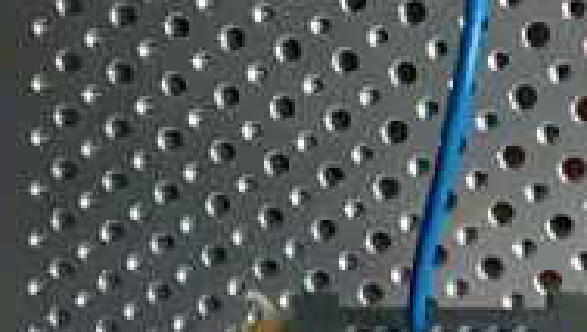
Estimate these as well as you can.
Estimate the true distance between the point at <392, 122> and the point at <4, 44>. (Unit: centimetres)
14.3
Tell me the distance between the point at <10, 17> and the point at <290, 48>. (Unit: centimetres)
10.2
I want to know how far the point at <445, 296> is from the camera. (Unit: centimetres)
31.8
Where along the depth axis is the point at <392, 122>, counting from the camera? (Unit: centimetres)
31.3
Give the depth of the point at <290, 48> relative to the camera. (Unit: centimetres)
32.2
What distance separates the point at <91, 206> from the camera? (Unit: centimetres)
36.1
